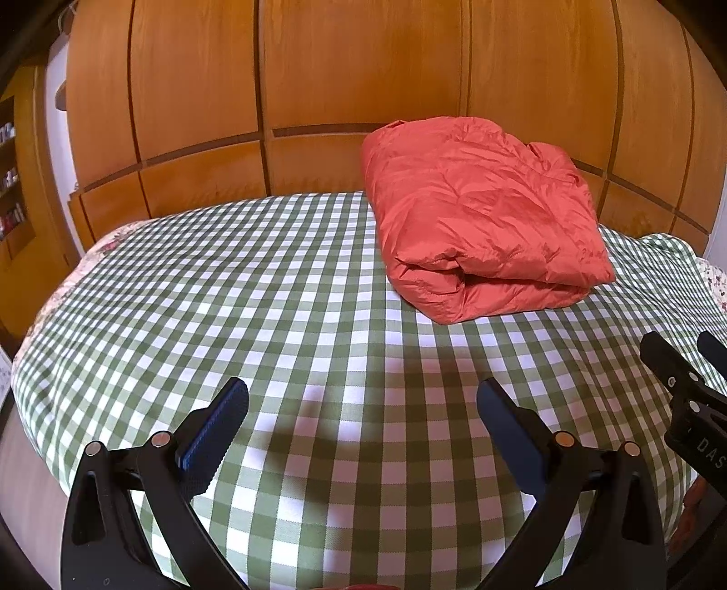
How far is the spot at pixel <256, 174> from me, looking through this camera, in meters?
0.554
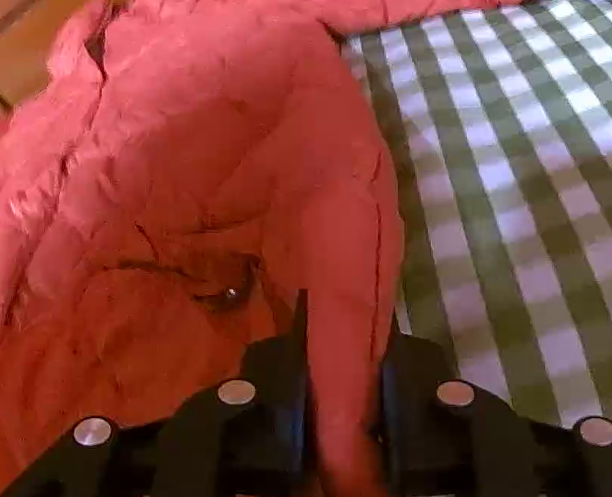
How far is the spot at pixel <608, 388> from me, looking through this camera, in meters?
0.146
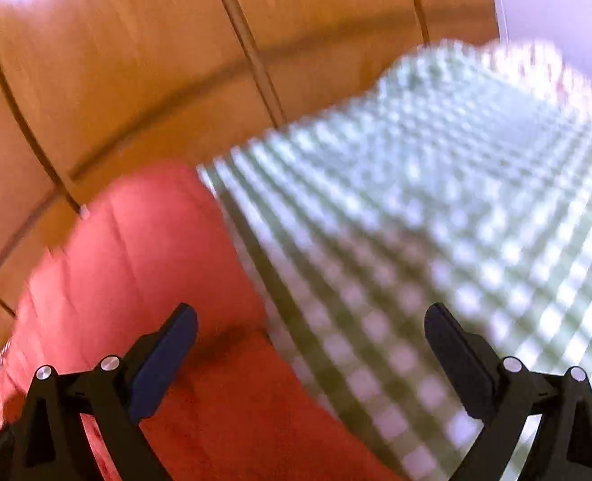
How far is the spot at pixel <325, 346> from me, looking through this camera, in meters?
0.180
